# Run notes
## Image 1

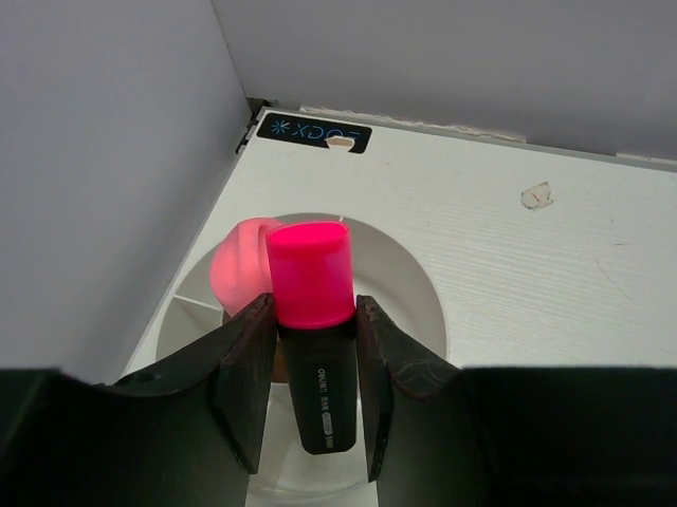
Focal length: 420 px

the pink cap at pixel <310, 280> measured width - 1.0 in
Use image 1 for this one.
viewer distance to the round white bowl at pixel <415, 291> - 9.2 in
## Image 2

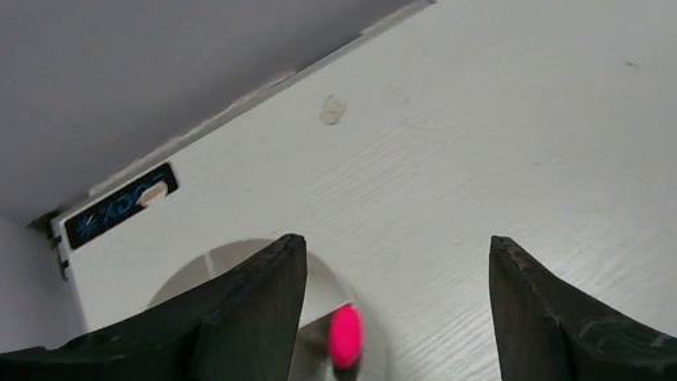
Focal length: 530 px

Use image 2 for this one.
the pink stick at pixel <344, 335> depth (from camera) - 11.1 in
